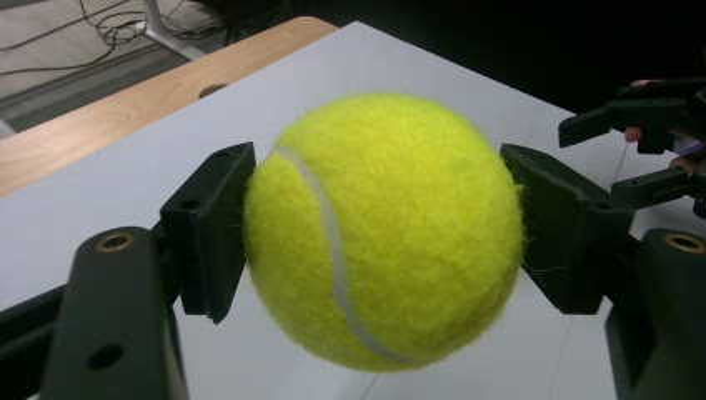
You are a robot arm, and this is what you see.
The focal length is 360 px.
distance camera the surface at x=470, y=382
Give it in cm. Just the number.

22.3

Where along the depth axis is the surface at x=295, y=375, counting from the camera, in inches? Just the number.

8.4

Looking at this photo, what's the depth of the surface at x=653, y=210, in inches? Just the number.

13.3

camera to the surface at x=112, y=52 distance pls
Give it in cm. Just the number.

170.9

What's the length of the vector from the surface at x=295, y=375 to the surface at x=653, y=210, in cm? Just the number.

35.4

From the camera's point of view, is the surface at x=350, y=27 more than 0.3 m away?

Yes.

